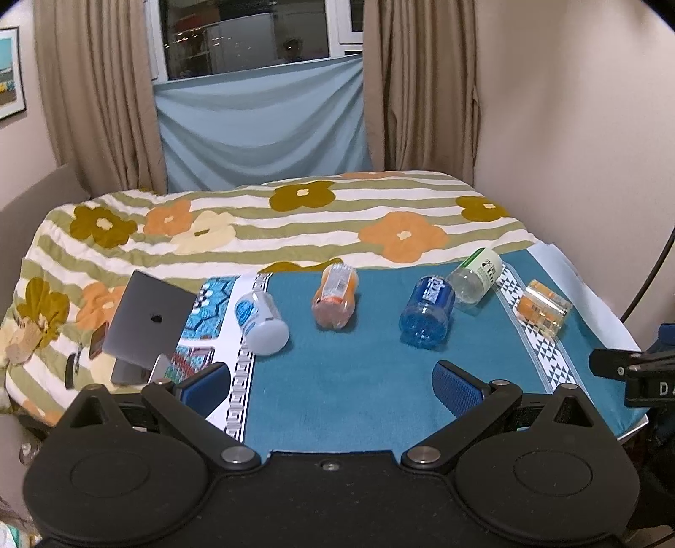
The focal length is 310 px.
The teal cloth at [338, 380] vs the flowered striped blanket at [295, 218]: is the first one nearer the camera? True or false?
True.

does the grey laptop at [148, 319] sit closer to the lens than the spot at [168, 73] does
True or false?
True.

Which is the far one, the spot at [251, 240] or the spot at [195, 404]?
The spot at [251, 240].

From where the camera stands, is the spot at [382, 81] or the spot at [193, 390] closer?
The spot at [193, 390].

distance camera the spot at [206, 146]
[mm]
~1443 mm.

What distance is the spot at [328, 246] from the camera at? [mm]
~949 mm.

